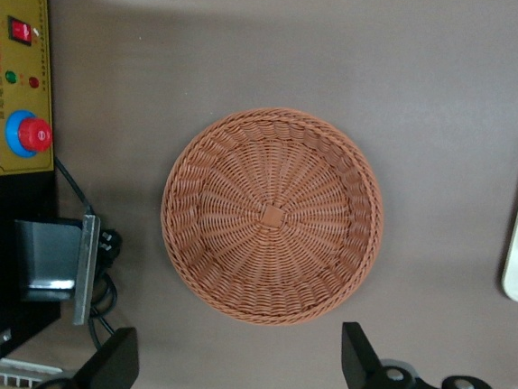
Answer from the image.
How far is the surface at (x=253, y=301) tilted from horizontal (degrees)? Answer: 56
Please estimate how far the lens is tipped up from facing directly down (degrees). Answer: 10
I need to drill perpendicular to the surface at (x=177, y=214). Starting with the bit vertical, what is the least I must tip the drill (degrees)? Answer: 61
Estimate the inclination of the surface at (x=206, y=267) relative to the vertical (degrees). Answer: 35
